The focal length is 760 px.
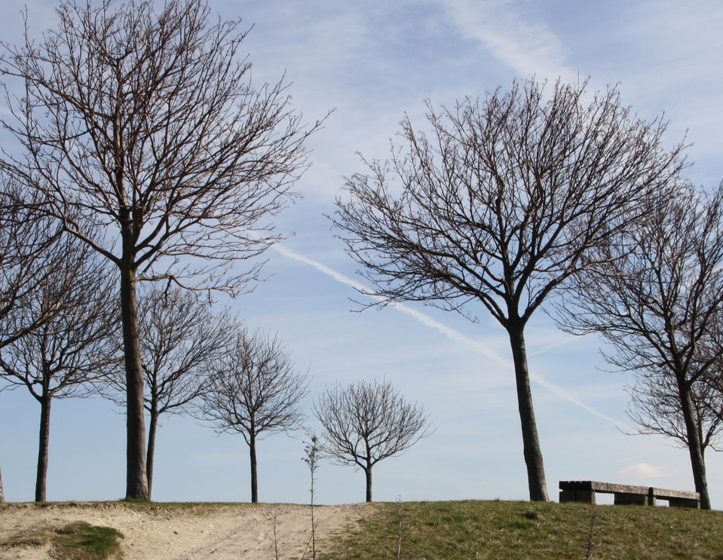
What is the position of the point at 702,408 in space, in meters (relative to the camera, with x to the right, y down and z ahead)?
(11.22, 4.25, 25.22)

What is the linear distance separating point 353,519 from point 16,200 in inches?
359

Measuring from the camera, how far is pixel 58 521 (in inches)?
483

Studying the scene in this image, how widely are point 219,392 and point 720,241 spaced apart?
1600cm

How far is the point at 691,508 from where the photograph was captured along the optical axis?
16043 millimetres

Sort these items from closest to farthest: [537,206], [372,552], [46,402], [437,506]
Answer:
1. [372,552]
2. [437,506]
3. [537,206]
4. [46,402]

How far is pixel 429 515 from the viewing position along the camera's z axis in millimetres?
13147

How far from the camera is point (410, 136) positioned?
17864 mm

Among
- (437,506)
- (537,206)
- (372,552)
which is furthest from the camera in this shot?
(537,206)

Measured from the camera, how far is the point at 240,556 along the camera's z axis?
1155cm

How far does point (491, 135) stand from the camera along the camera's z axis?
17.1 m

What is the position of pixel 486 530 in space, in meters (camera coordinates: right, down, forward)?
(2.03, 4.08, 12.32)

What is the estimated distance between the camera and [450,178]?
17163 millimetres

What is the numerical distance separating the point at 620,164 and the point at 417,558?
1005cm

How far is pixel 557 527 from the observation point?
12.5m

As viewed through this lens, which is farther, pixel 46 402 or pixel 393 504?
pixel 46 402

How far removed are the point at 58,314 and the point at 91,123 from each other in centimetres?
627

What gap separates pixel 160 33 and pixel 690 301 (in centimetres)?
1466

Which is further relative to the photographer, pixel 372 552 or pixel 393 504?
pixel 393 504

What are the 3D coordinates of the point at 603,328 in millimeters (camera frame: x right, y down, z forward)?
(6446, 1307, 20377)

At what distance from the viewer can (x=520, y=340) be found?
1633cm

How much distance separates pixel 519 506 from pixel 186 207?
8628 mm
